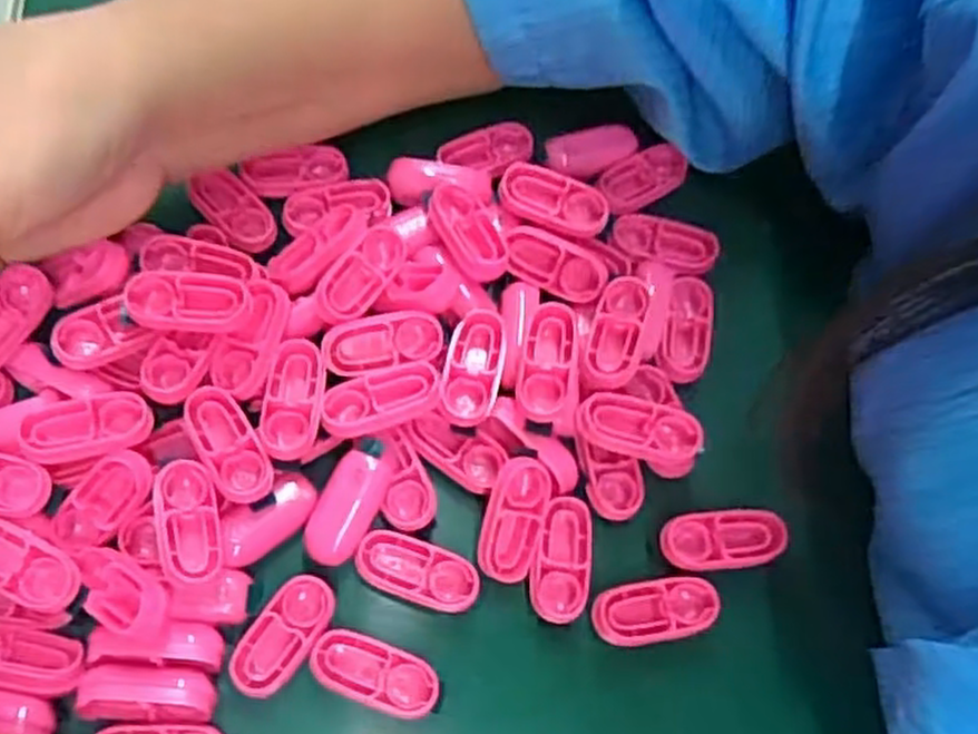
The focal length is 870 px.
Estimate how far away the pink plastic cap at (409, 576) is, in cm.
23.4
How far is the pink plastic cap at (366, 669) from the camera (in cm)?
22.6
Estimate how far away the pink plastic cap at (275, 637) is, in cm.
22.6
